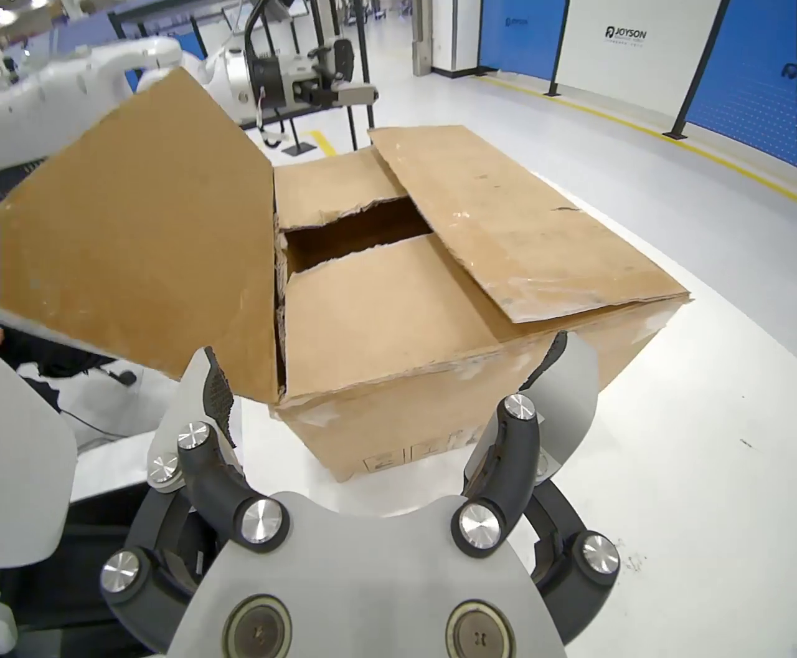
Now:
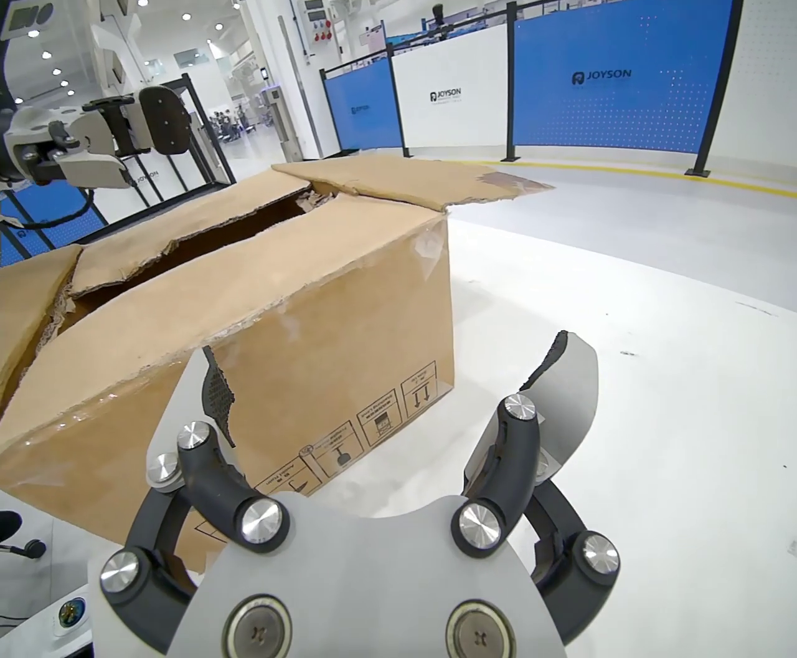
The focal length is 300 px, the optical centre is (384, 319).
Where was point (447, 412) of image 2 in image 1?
hidden
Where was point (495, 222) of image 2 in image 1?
[626, 208]
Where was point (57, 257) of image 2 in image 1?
[264, 174]
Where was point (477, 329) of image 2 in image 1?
hidden
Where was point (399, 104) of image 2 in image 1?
[564, 29]
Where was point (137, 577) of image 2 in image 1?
on the gripper
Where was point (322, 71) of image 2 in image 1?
out of view
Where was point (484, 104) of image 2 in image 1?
[667, 60]
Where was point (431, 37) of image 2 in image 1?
out of view
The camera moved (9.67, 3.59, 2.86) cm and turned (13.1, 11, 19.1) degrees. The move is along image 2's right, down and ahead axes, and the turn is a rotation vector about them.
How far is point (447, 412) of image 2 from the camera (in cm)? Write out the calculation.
Same point in image 1: hidden, so can't triangulate
Depth by eye ≈ 24.8 cm
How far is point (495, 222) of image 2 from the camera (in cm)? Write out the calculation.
Same point in image 1: (626, 208)
Lens distortion: too large to triangulate
Depth by eye ≈ 190.1 cm
